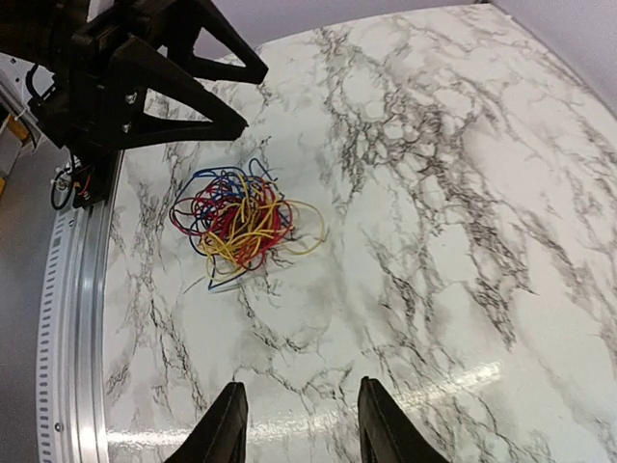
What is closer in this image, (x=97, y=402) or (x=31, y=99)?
(x=97, y=402)

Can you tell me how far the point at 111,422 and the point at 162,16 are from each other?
34.9cm

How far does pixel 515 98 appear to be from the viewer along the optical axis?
34.7 centimetres

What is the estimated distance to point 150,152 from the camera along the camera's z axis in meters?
0.430

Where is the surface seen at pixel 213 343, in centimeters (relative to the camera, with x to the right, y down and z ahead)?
(-7.8, 10.3, 27.9)

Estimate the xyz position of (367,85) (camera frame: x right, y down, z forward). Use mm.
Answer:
(88, -188, 403)

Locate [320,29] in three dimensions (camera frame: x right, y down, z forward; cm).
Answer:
(3.5, -34.5, 50.5)

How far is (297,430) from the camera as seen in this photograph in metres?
0.230

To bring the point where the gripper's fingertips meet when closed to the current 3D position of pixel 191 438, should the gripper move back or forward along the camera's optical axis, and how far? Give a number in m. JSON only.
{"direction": "back", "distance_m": 0.030}

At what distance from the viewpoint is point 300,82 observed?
43.4 cm

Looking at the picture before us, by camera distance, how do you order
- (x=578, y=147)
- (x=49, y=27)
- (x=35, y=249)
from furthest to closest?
(x=35, y=249) → (x=578, y=147) → (x=49, y=27)

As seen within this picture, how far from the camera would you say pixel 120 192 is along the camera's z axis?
1.330ft

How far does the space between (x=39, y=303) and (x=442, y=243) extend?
1.633 ft

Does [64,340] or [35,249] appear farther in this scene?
[35,249]

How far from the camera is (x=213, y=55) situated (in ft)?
1.827

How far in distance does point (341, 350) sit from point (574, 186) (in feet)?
0.985

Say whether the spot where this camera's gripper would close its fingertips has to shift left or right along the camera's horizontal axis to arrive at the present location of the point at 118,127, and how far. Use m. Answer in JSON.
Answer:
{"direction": "left", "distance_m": 0.100}

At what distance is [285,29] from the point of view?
551 millimetres

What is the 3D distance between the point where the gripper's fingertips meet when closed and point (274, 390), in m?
0.177

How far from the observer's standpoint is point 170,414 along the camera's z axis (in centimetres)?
25.2

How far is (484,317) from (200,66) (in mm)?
298

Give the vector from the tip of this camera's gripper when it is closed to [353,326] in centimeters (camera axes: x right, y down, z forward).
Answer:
(4.2, 2.8, 17.0)

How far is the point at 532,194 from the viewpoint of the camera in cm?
28.2

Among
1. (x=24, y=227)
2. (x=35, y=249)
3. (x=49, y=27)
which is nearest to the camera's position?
(x=49, y=27)

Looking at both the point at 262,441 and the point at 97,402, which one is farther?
the point at 97,402

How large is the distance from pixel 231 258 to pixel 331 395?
14.1cm

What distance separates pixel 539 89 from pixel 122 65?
0.481m
